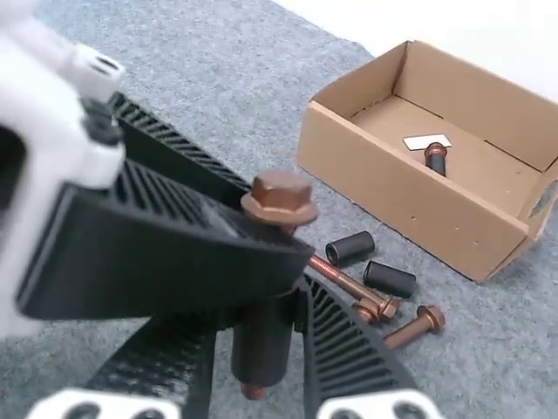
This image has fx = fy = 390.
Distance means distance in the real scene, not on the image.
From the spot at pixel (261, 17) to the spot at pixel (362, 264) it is 40.4 centimeters.
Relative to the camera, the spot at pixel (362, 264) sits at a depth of 30.5 centimeters.
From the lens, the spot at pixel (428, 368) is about 26.0 centimeters away.
